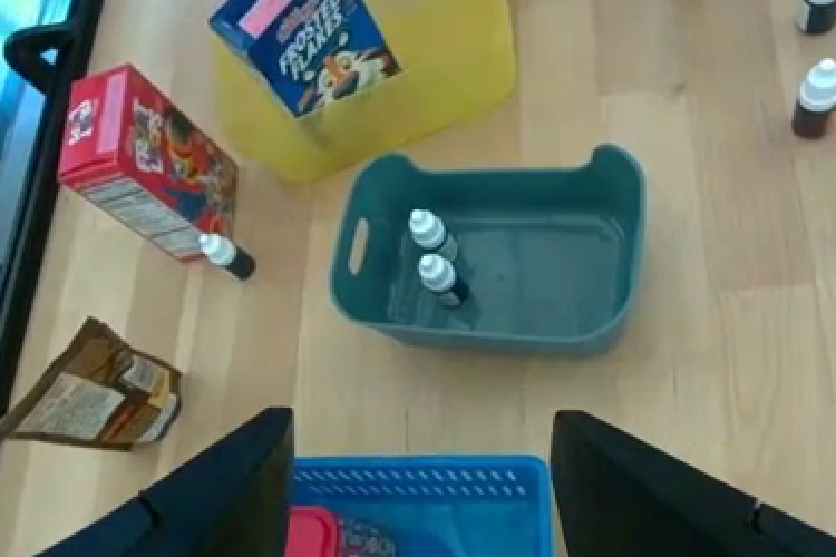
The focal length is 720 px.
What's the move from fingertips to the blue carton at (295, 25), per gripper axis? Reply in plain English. I can touch the blue carton at (295, 25) with my fingertips by moving 4.4 centimetres left, 7.0 centimetres up and 33.0 centimetres forward.
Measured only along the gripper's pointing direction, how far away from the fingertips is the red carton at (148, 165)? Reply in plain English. Looking down the gripper's axis, the fingertips are behind the red carton at (148, 165) by 33.4 centimetres.
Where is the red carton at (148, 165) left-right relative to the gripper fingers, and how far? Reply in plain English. Taken left-right from the claw, the red carton at (148, 165) is located 13.4 centimetres left.
